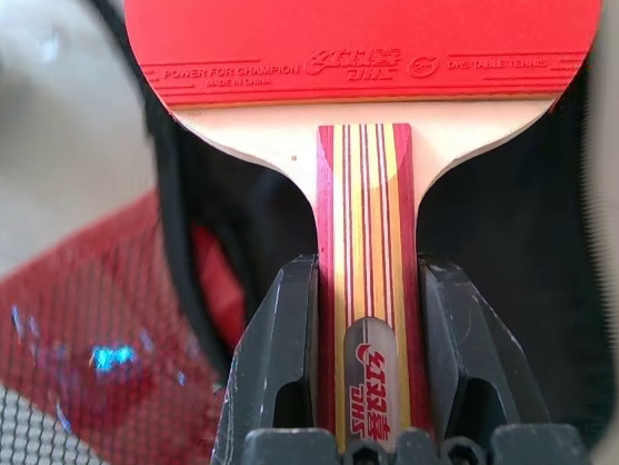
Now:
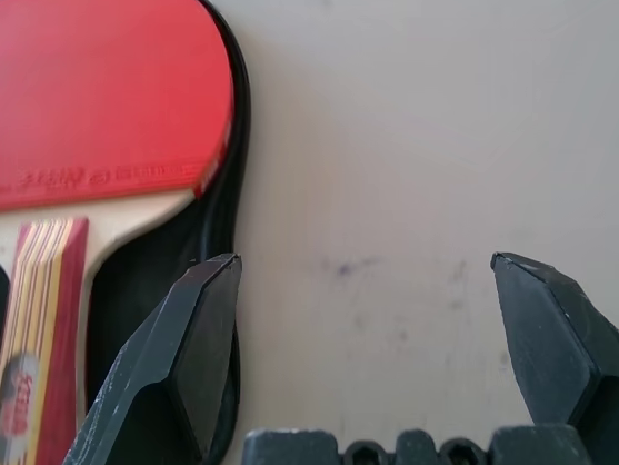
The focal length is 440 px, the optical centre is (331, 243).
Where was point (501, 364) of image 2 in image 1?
out of view
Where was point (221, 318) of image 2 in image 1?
on the gripper
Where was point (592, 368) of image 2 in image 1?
on the gripper
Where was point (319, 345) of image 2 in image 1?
out of view
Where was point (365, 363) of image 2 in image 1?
out of view
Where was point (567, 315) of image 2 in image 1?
on the gripper
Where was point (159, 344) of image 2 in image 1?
on the gripper
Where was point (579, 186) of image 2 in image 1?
out of view
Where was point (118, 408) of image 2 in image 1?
on the gripper
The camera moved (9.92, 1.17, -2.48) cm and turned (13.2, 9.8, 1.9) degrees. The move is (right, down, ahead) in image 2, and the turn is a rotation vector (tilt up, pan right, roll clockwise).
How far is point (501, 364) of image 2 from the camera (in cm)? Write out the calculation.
Match in image 1: out of view, so can't triangulate
Depth by eye ≈ 17.7 cm
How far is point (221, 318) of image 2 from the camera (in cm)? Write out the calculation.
Match in image 1: it moves with the camera, so can't triangulate
Depth by eye ≈ 10.3 cm
